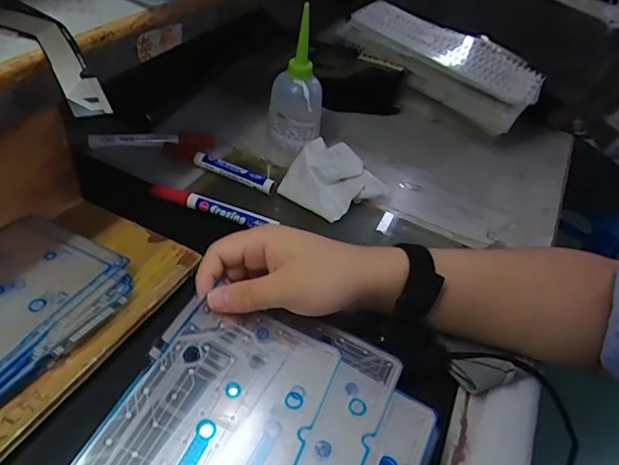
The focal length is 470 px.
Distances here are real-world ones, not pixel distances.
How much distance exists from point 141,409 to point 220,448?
0.05 m

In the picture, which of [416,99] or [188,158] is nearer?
[188,158]

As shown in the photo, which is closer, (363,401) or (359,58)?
(363,401)

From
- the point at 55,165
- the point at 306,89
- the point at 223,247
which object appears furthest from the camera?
the point at 306,89

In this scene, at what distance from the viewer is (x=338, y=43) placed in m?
0.68

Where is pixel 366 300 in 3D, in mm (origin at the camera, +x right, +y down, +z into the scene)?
(43, 51, 353)

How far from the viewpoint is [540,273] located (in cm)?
36.4

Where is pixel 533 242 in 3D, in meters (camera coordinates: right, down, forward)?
(0.263, 0.012, 0.553)

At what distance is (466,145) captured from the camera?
2.250ft

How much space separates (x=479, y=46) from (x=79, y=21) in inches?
21.91

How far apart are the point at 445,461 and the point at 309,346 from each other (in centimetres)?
12.9

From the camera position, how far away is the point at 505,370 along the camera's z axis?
38.4 centimetres

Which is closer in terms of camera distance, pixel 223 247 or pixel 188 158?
pixel 223 247

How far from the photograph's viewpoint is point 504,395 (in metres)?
0.38

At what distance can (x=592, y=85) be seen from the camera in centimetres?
77.5

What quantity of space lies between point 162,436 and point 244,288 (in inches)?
4.15

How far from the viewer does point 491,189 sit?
600mm

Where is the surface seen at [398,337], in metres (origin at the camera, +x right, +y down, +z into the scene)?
(0.071, 0.084, 0.376)

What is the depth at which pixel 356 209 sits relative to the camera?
53.4 centimetres

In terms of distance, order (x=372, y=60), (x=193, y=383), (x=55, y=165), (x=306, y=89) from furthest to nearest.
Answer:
(x=372, y=60)
(x=306, y=89)
(x=55, y=165)
(x=193, y=383)

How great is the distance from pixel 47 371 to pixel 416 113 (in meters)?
0.58

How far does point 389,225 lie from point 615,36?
1.670 feet

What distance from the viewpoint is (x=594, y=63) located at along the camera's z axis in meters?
0.71
